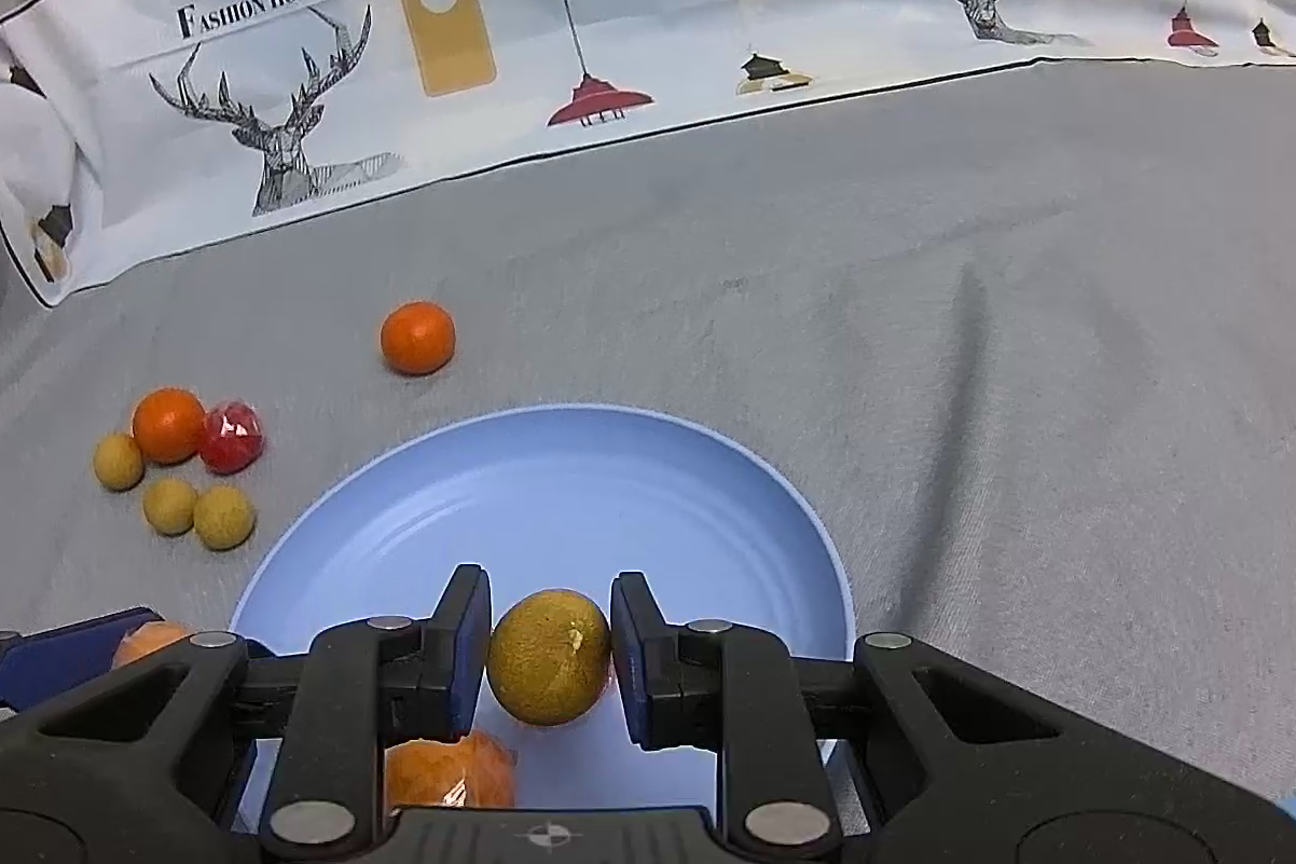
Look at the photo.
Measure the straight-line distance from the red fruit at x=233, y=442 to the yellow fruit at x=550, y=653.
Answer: 26.2 cm.
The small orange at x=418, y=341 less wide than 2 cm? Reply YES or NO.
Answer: NO.
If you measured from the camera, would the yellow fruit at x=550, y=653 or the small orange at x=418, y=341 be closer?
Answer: The yellow fruit.
